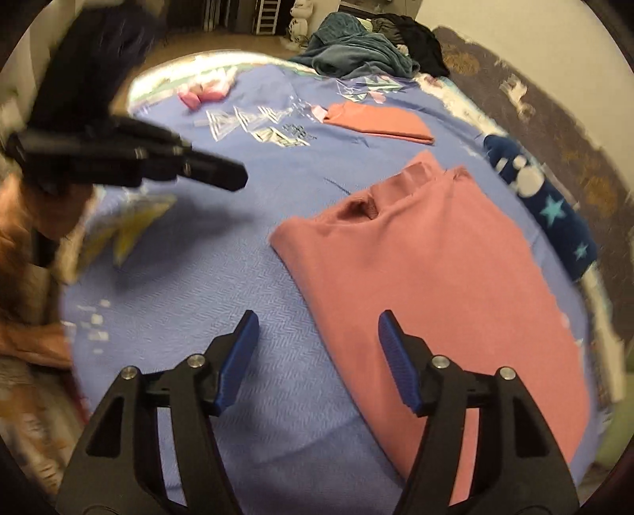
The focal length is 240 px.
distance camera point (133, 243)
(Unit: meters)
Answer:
Seen from the camera, point (133, 243) lies at a depth of 0.141 m.
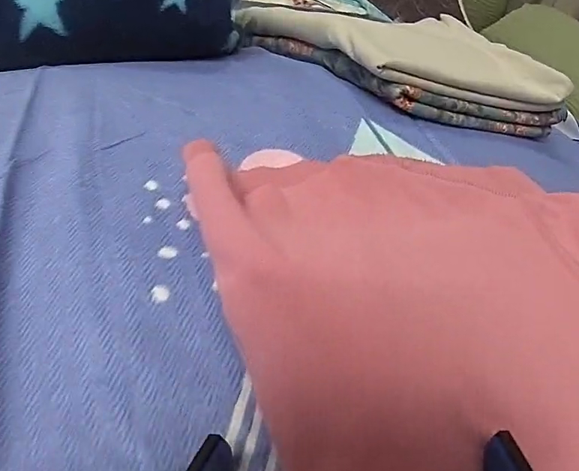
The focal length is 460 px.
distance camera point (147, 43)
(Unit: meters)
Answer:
Seen from the camera, point (147, 43) lies at a depth of 0.284 m.
